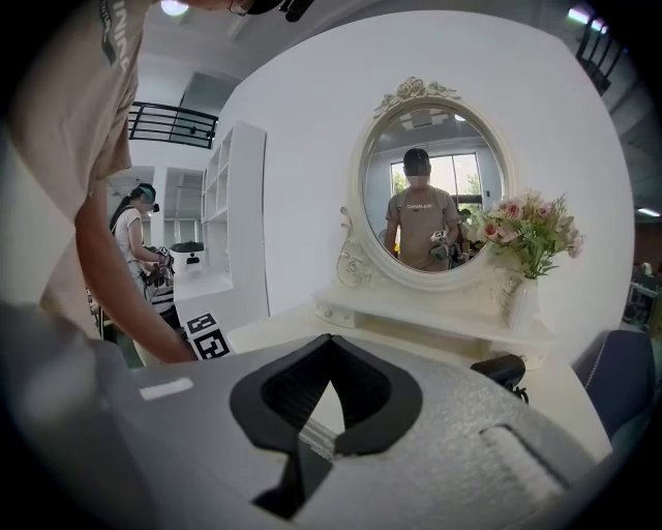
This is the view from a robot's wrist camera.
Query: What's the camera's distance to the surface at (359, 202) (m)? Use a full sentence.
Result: The z-distance from the camera to the surface at (359, 202) is 0.522 m.
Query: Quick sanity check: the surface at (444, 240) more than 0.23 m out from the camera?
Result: yes
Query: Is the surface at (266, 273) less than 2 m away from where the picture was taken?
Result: yes
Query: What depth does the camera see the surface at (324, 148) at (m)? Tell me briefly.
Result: The surface at (324, 148) is at a depth of 0.609 m.
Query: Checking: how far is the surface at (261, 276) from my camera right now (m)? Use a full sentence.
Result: Relative to the camera, the surface at (261, 276) sits at a depth of 1.030 m.
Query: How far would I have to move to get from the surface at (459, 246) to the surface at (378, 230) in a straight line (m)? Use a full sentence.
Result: The distance of the surface at (459, 246) from the surface at (378, 230) is about 0.262 m.
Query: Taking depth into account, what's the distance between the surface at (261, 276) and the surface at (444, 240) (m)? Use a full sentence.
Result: The vector from the surface at (261, 276) to the surface at (444, 240) has a length of 1.046 m.
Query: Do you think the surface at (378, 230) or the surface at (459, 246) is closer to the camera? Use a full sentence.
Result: In the comparison between the surface at (378, 230) and the surface at (459, 246), the closer to the camera is the surface at (459, 246).
